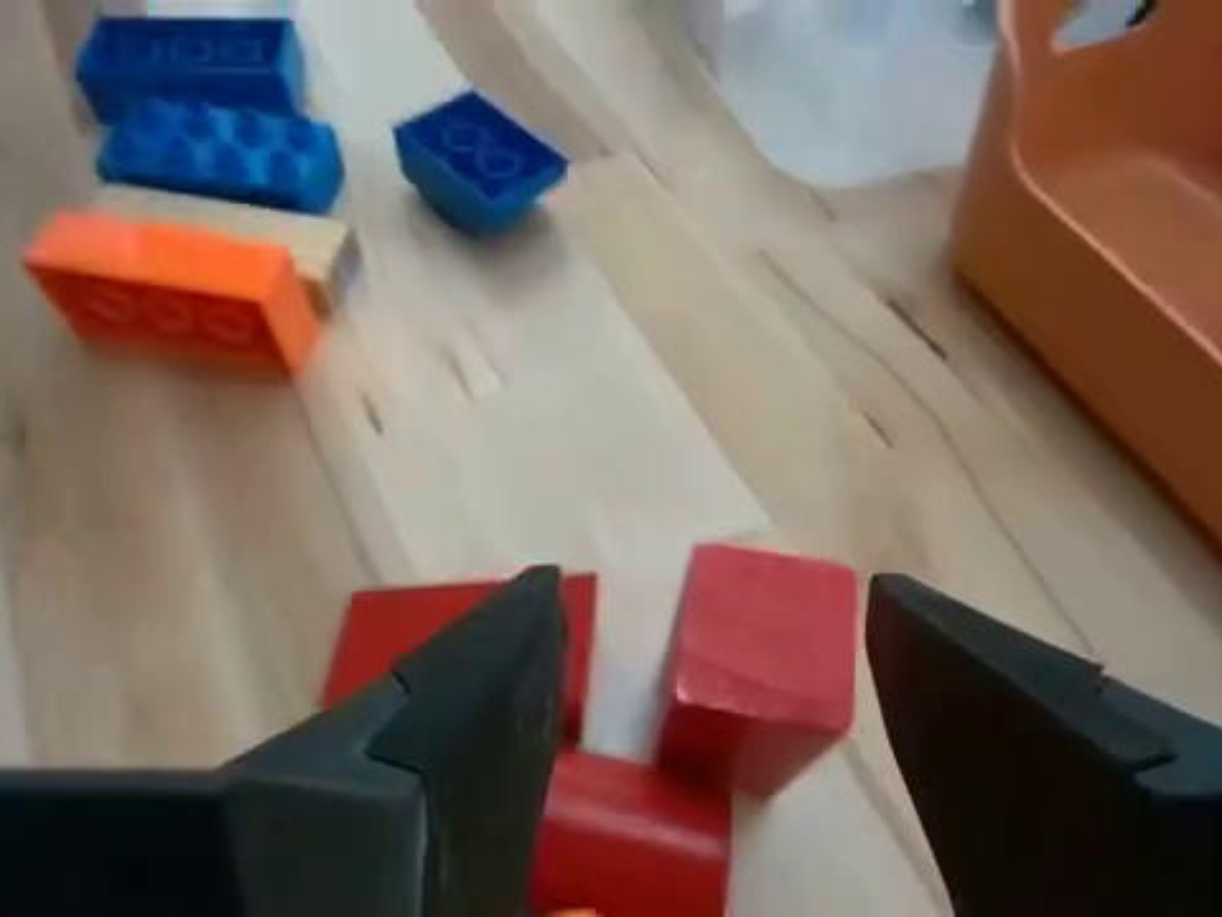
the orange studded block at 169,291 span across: 4 cm
